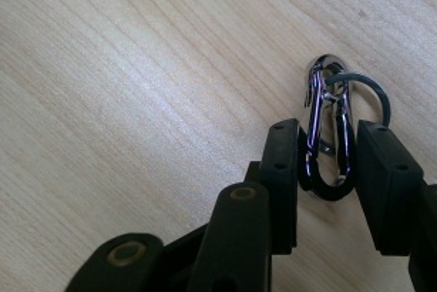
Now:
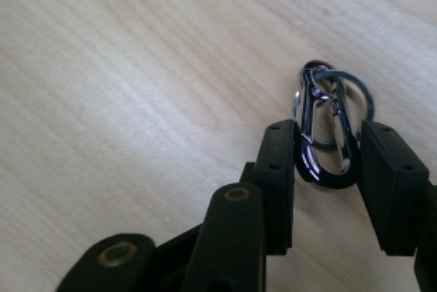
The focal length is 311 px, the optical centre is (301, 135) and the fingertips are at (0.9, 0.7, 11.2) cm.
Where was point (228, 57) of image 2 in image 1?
[255, 59]
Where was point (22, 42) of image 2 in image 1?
[37, 34]
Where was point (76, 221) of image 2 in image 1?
[94, 222]
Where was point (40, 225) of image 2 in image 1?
[58, 225]
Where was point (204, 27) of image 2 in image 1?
[230, 26]
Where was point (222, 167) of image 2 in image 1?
[241, 173]
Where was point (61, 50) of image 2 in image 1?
[79, 45]
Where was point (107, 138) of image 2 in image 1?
[126, 140]
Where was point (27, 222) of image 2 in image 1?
[45, 222]
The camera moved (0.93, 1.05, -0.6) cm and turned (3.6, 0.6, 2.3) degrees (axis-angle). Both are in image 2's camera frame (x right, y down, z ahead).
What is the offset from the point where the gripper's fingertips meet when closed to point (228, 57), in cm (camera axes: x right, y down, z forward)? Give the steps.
Match in image 1: (255, 59)
Lens distortion: small
With the camera's turn undone = (255, 59) rotated by (-3.6, -0.6, -2.3) degrees = (250, 81)
Parallax in y = 81 − 57 = 24 px
Pixels from centre = 81 − 135 = -54 px
Depth = (focal length × move down − pixels from centre × move ahead) ÷ parallax = (311 × 1.05 − (-54) × (-0.6)) ÷ 24 = (326.55 − 32.4) ÷ 24 = 294.15 ÷ 24 = 12.3 cm
Right of the camera = (x − centre x) × depth ÷ focal length = (228 − 301) × 12.3 ÷ 311 = -2.9 cm
Down from the camera = (y − centre y) × depth ÷ focal length = (57 − 135) × 12.3 ÷ 311 = -3.1 cm
Offset = (right, down, depth) − fingertips = (-2.9, -3.1, 12.3) − (0.9, 0.7, 11.2) = (-3.8, -3.8, 1.1) cm
Between the fingers? no
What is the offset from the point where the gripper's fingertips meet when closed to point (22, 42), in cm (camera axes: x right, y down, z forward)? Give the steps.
Match in image 1: (37, 34)
Lens distortion: small
With the camera's turn undone = (37, 34) rotated by (-3.6, -0.6, -2.3) degrees = (33, 65)
Parallax in y = 65 − 42 = 23 px
Pixels from centre = 65 − 135 = -70 px
Depth = (focal length × move down − pixels from centre × move ahead) ÷ parallax = (311 × 1.05 − (-70) × (-0.6)) ÷ 23 = (326.55 − 42) ÷ 23 = 284.55 ÷ 23 = 12.4 cm
Right of the camera ≈ -11.3 cm
Down from the camera ≈ -3.8 cm
Offset = (right, down, depth) − fingertips = (-11.3, -3.8, 12.4) − (0.9, 0.7, 11.2) = (-12.2, -4.5, 1.2) cm
Between the fingers? no
